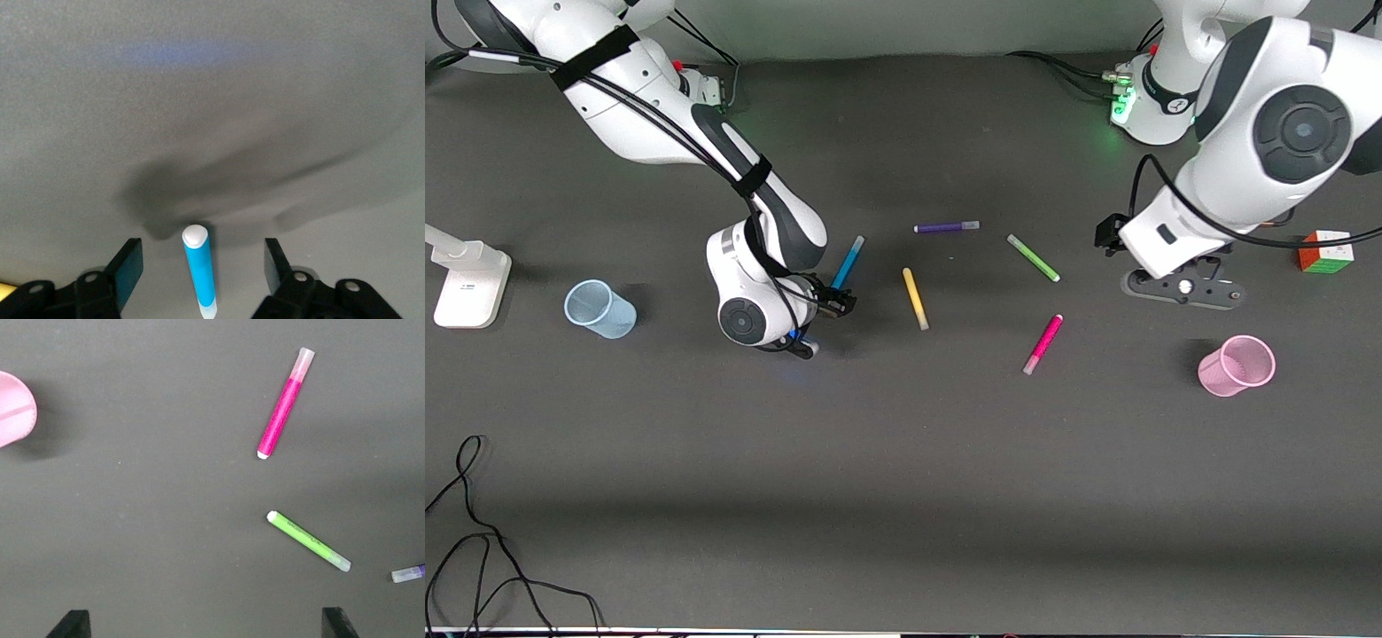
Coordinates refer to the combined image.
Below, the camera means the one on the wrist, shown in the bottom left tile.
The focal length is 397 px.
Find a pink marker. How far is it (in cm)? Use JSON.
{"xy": [285, 404], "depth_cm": 45.1}
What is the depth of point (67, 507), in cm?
50.4
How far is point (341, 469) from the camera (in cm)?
48.8
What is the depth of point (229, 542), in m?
0.522
